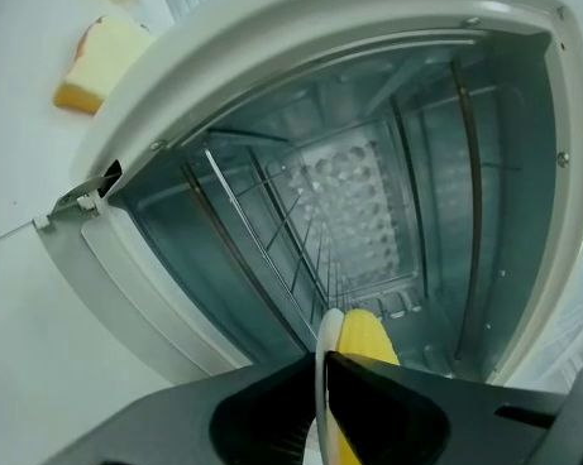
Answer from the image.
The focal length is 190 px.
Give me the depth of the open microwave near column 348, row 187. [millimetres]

285 mm

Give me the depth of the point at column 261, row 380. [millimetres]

63 mm

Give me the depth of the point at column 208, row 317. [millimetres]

118 mm

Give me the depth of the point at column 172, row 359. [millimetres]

103 mm

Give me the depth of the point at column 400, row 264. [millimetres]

316 mm

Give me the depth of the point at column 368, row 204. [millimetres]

289 mm

